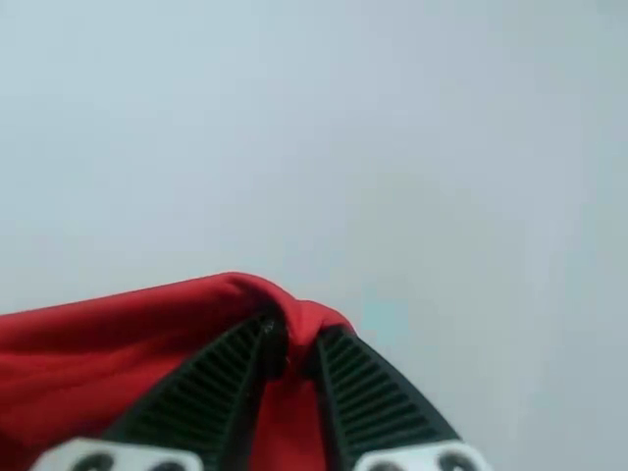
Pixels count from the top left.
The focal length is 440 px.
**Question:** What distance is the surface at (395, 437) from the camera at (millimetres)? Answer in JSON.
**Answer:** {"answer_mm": 84}

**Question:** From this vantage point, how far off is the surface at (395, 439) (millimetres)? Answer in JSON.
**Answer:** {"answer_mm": 84}

